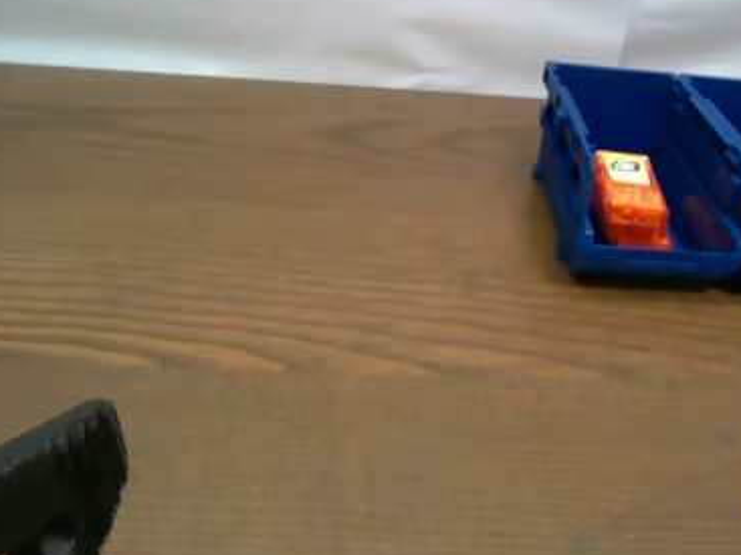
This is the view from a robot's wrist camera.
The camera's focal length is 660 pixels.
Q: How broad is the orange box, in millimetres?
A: 43 mm.
